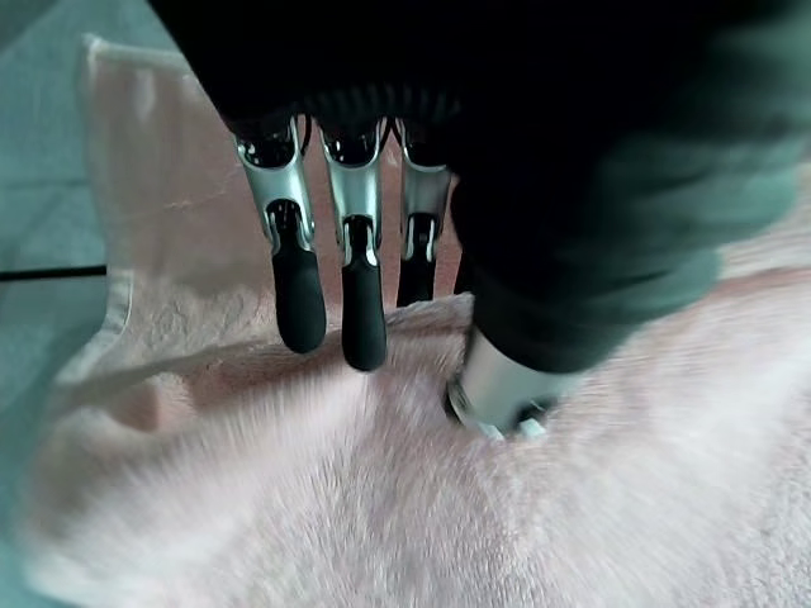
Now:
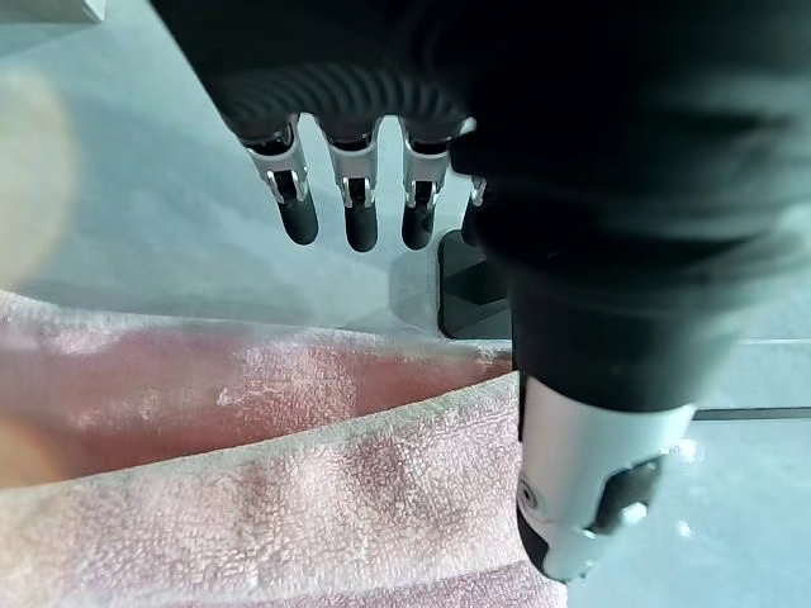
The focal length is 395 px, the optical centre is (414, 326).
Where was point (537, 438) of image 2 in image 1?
on the gripper
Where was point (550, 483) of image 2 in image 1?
on the gripper
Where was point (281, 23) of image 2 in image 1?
on the gripper
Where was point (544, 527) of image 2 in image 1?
on the gripper
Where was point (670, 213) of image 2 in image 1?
on the gripper
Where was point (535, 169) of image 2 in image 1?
on the gripper
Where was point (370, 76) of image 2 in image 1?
on the gripper
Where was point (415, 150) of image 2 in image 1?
moved
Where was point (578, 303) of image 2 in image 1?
on the gripper
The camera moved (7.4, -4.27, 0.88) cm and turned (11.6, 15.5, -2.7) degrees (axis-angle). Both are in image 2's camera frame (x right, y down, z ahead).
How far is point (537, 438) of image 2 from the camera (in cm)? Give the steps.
Match in image 1: it moves with the camera, so can't triangulate
Depth: about 8.5 cm
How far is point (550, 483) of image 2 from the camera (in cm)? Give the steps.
Match in image 1: it moves with the camera, so can't triangulate
Depth: about 8.8 cm
